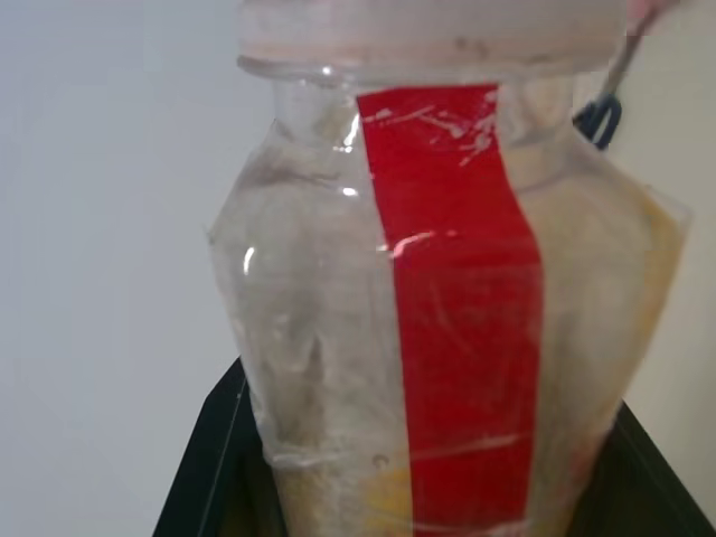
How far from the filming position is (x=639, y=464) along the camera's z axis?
0.207 ft

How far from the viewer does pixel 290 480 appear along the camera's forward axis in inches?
2.57

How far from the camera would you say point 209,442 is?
0.062 metres

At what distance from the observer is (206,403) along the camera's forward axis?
0.069m

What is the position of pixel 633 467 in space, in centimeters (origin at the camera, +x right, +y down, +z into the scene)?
(4.0, 2.9, 6.4)

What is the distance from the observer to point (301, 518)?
0.066 meters

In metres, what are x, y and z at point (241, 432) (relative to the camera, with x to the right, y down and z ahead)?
(-0.017, 0.024, 0.064)

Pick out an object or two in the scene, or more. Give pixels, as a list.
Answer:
- red label strip [453,303]

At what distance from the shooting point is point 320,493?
0.212ft

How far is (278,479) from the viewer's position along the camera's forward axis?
0.066 meters

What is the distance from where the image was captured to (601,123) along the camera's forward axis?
1.390ft

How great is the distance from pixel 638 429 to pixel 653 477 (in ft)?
0.033
